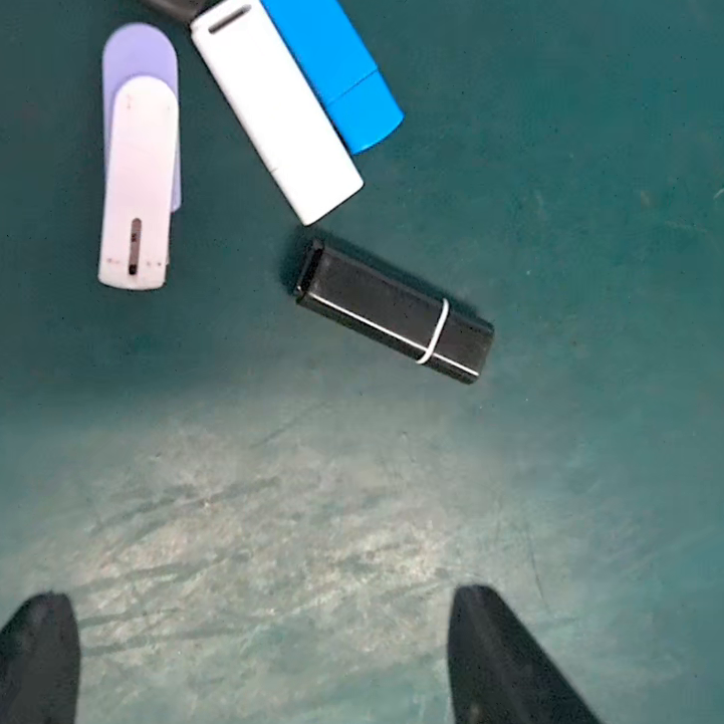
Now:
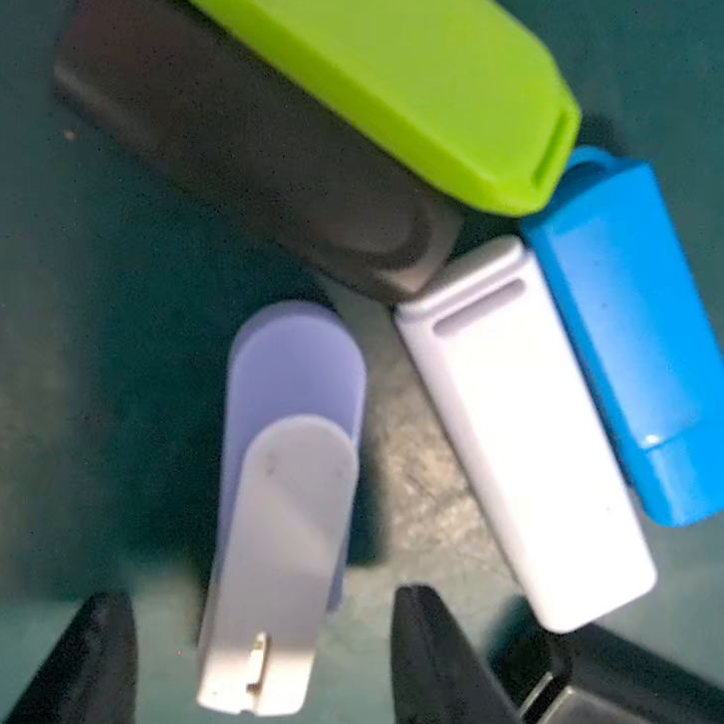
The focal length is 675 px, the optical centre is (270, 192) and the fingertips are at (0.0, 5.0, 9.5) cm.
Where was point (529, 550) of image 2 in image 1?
[282, 163]
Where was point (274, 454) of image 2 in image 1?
[130, 97]
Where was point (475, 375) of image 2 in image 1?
[233, 57]
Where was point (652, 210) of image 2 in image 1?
out of view
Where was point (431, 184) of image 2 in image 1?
out of view
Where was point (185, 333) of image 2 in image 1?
[81, 56]
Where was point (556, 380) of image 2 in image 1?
[279, 59]
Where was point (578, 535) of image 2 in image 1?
[308, 155]
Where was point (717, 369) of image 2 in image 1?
[364, 51]
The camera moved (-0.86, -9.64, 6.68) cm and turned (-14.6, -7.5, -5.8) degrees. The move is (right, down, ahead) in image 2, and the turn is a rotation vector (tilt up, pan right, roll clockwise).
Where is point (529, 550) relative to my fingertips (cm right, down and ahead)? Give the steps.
Match in image 1: (282, 163)
Lens distortion: small
With the camera's turn undone = (282, 163) rotated by (14.6, 7.5, 5.8) degrees = (386, -10)
Disparity in y = -10 - 550 = -560 px
Pixels from centre = -10 - 192 = -202 px
Depth = (focal length · move down - pixels from centre · move ahead) / disparity = (675 · (-9.64) - (-202) · 6.68) / (-560) = (-6507 - (-1349.36)) / (-560) = -5157.64 / (-560) = 9.2 cm
Right of the camera ≈ 3.5 cm
Down from the camera ≈ 4.6 cm
From the fingertips = (right, down, depth) - fingertips = (3.5, 4.6, 9.2) - (0.0, 5.0, 9.5) = (3.5, -0.4, -0.3) cm
Would closing now pinch that exact spot? maybe
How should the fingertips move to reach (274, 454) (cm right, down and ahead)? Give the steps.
Match in image 1: (130, 97)
Lens distortion: small
With the camera's turn undone = (130, 97) rotated by (14.6, 7.5, 5.8) degrees = (234, -96)
Disparity in y = -96 - 454 = -550 px
Pixels from centre = -96 - 192 = -288 px
Depth = (focal length · move down - pixels from centre · move ahead) / disparity = (675 · (-9.64) - (-288) · 6.68) / (-550) = (-6507 - (-1923.84)) / (-550) = -4583.16 / (-550) = 8.3 cm
Right of the camera ≈ 0.1 cm
Down from the camera ≈ 3.0 cm
From the fingertips = (right, down, depth) - fingertips = (0.1, 3.0, 8.3) - (0.0, 5.0, 9.5) = (0.1, -2.0, -1.2) cm
Would closing now pinch that exact spot? no
